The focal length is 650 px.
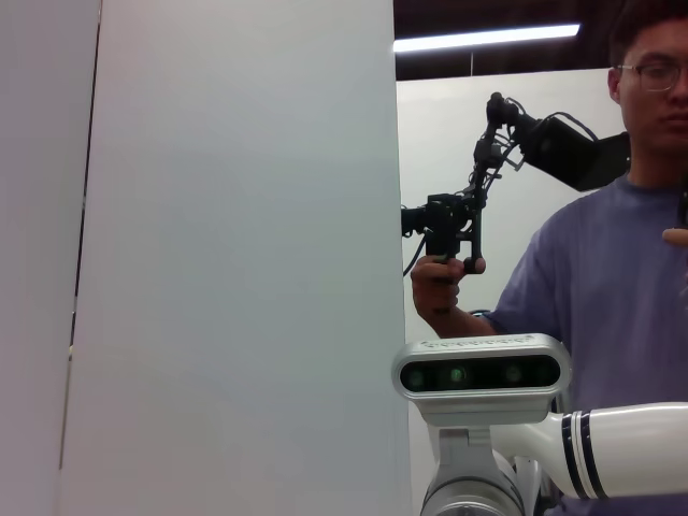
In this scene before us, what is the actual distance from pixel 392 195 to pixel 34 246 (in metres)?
0.422

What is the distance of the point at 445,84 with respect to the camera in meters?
3.981

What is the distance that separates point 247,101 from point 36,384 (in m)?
0.424

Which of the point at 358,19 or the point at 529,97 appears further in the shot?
the point at 529,97

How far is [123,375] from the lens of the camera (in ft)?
2.544

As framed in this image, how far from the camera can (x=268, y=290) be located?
31.59 inches

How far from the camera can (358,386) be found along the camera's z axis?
0.779 metres

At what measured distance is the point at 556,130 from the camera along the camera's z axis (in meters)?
1.384

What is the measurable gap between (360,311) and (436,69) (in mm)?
4272

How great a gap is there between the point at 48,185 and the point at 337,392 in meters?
0.404

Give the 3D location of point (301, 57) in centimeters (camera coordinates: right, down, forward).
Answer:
(-4.6, -27.0, 87.3)

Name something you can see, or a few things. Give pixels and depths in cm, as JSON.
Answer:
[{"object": "person", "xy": [602, 280], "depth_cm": 101.1}, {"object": "wall panel", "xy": [237, 258], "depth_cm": 81.0}]

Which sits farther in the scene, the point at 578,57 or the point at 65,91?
the point at 578,57

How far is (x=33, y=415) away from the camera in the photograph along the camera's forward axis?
70.7 centimetres

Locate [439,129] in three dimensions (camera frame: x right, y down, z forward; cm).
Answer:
(60.8, -77.8, 388.4)

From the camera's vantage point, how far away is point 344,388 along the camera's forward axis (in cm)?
77.7

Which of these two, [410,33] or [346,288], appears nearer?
[346,288]

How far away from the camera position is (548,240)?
3.626 feet
